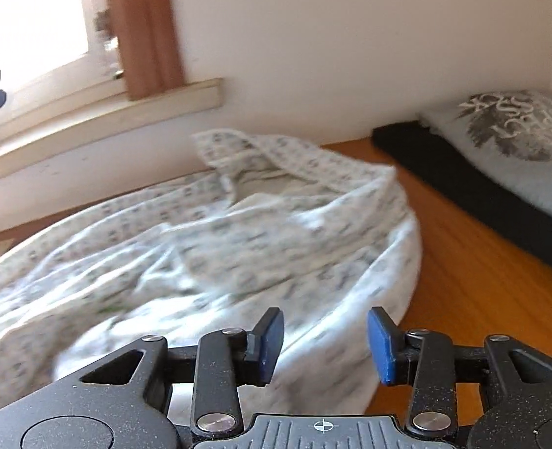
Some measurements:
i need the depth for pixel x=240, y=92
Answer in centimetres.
40.9 cm.

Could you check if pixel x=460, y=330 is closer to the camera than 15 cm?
No.

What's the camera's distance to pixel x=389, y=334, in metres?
0.092 m.

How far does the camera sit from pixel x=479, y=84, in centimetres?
45.5 cm.

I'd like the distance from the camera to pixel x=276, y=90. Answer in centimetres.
41.6 cm.

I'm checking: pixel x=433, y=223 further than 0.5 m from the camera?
No.

